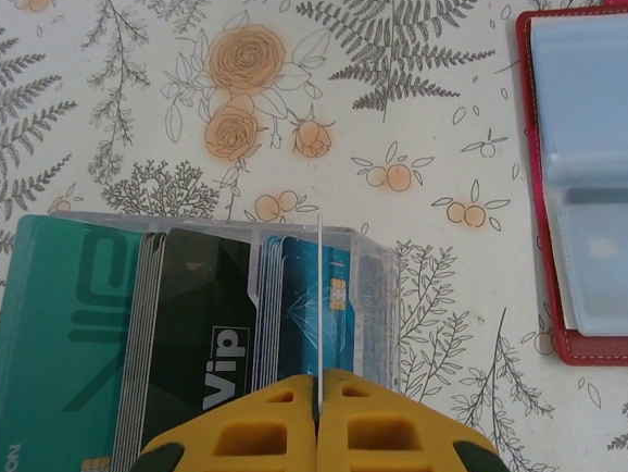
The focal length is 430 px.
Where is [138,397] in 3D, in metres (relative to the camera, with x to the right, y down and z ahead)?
(-0.051, 0.047, 0.123)

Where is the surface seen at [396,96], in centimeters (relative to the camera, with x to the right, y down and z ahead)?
(3.9, -6.6, 20.3)

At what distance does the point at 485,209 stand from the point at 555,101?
56 millimetres

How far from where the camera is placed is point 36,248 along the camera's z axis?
0.13 meters

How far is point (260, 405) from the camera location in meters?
0.08

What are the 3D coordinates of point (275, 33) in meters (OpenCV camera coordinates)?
(-0.020, -0.104, 0.217)

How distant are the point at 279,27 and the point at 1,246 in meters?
0.18

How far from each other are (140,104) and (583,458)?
0.25 m

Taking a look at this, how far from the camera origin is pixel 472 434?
6.5 cm

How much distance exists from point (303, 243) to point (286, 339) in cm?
3.2

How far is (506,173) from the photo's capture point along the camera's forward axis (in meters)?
0.19

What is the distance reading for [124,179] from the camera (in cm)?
20.8

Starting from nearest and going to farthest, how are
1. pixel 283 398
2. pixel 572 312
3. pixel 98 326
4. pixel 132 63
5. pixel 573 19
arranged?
pixel 283 398 < pixel 98 326 < pixel 572 312 < pixel 573 19 < pixel 132 63

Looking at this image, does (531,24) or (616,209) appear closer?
(616,209)

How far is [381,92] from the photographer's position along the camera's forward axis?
20.4 cm

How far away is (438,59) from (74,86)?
0.19 m

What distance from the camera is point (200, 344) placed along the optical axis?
0.13m

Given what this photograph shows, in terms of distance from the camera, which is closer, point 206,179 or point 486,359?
point 486,359

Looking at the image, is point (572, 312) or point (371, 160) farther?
point (371, 160)

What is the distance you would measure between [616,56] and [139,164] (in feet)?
0.73

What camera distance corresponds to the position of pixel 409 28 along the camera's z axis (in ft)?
0.69

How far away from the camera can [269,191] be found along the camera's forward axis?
0.652 ft

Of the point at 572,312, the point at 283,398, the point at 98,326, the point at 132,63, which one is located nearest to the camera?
the point at 283,398
